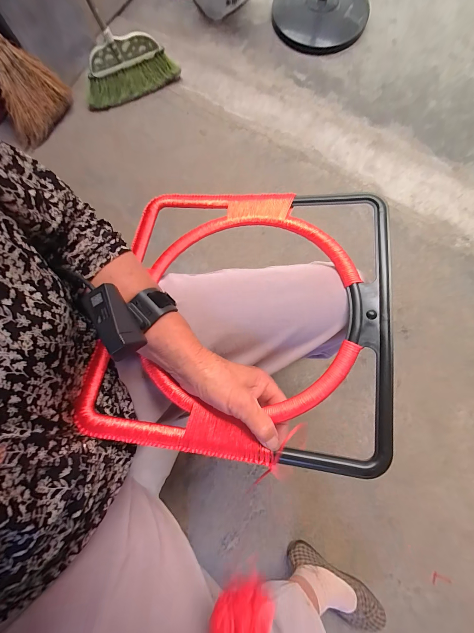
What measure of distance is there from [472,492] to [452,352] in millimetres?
392

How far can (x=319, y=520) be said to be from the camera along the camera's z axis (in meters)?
0.74

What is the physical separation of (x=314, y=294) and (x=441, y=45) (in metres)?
1.48

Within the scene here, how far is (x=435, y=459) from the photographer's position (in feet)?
2.51

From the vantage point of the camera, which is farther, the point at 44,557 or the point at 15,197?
the point at 44,557

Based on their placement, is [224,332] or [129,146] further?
[129,146]

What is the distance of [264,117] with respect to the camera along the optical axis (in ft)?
3.58

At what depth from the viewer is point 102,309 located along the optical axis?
0.24 m

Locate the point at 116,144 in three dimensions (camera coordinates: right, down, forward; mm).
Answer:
(-503, -719, 1122)

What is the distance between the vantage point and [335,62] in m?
1.15

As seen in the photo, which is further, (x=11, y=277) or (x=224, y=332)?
(x=224, y=332)

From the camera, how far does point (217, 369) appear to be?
27.0cm

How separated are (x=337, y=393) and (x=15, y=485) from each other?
0.77 m

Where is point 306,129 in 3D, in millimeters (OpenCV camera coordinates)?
(264, -713, 1027)

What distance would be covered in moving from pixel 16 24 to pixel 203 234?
112.5cm

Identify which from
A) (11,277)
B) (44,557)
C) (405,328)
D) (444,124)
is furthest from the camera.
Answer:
(444,124)

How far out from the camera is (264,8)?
127.2 cm

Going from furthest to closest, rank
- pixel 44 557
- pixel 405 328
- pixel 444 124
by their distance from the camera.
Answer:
pixel 444 124
pixel 405 328
pixel 44 557

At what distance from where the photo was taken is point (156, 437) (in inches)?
11.15

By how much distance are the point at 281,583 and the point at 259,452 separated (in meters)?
0.47

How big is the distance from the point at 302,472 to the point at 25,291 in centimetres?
78.9

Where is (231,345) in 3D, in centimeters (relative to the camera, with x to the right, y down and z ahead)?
(-0.6, 3.5, 32.0)

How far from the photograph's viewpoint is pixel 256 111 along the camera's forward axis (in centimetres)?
111.2
